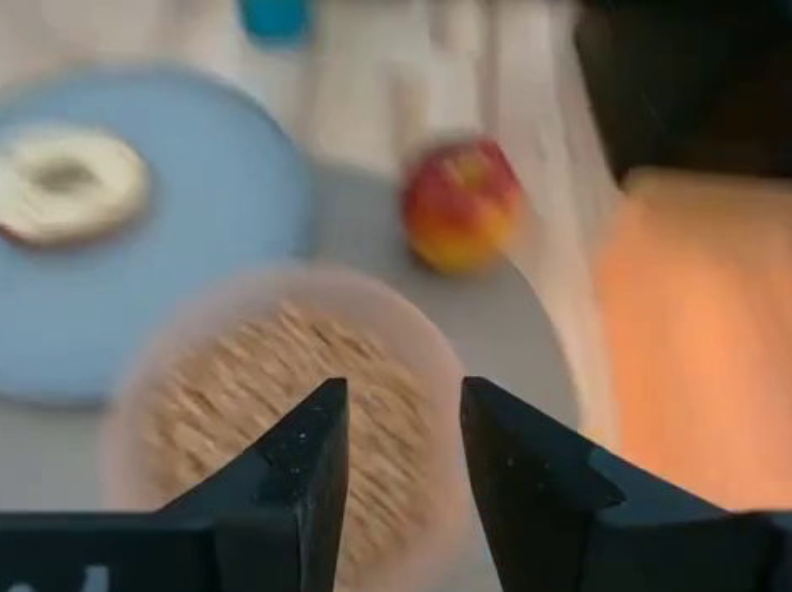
Query: Which way should the camera pan to bring the bagel to the centre of the view, left or right?
Result: Left
Query: If someone wants the gripper to touch the apple, which way, right or left, should they move it in the camera's view?
Result: Right
Query: To bring the apple and the gripper together by moving only the apple, which way should it go in the camera view: right or left?
Result: Left
Query: Relative to the bagel, is steering to the left a move away from or toward it?
Result: Toward
